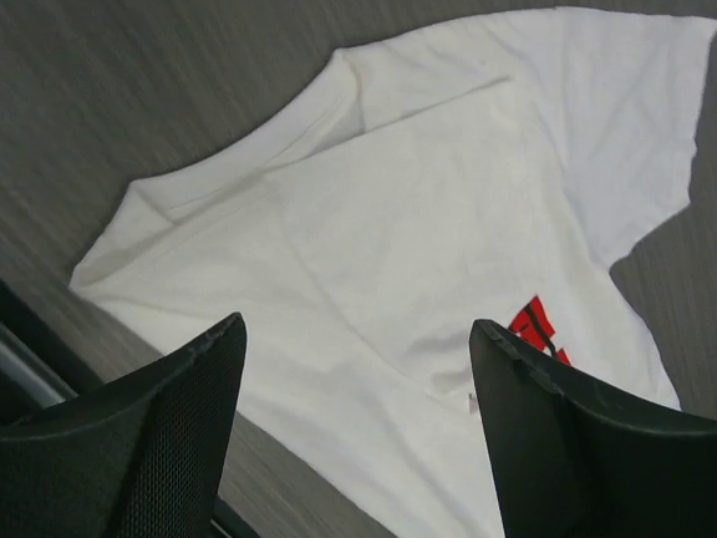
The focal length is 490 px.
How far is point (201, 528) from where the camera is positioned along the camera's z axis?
0.108m

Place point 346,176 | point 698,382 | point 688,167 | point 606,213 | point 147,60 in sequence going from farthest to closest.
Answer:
point 698,382 → point 688,167 → point 606,213 → point 346,176 → point 147,60

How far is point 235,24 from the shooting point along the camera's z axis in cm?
26.7

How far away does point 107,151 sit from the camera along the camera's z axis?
0.844ft

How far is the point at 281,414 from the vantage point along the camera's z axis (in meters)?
0.343

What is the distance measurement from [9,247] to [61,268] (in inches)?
0.98

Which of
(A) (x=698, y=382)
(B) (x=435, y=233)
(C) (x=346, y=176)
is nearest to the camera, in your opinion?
(C) (x=346, y=176)

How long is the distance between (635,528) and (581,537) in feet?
0.047

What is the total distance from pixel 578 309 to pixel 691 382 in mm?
255

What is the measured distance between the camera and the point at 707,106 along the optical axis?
0.456 metres

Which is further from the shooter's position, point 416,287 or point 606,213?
point 606,213

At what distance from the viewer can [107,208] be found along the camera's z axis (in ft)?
0.868

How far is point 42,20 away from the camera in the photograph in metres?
0.232

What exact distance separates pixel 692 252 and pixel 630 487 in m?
0.550

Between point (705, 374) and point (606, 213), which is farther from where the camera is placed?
point (705, 374)

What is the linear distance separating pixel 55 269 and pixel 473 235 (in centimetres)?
27.4

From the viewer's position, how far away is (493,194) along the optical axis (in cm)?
37.2

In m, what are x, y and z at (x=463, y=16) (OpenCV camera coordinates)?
(0.071, -0.170, 0.324)

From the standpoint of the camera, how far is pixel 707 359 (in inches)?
22.57

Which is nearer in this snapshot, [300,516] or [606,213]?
[300,516]

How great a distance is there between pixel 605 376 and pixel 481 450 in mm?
159

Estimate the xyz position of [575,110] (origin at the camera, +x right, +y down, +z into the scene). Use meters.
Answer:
(0.175, -0.128, 0.386)

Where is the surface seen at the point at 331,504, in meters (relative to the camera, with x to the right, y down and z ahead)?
(-0.021, 0.184, 0.383)
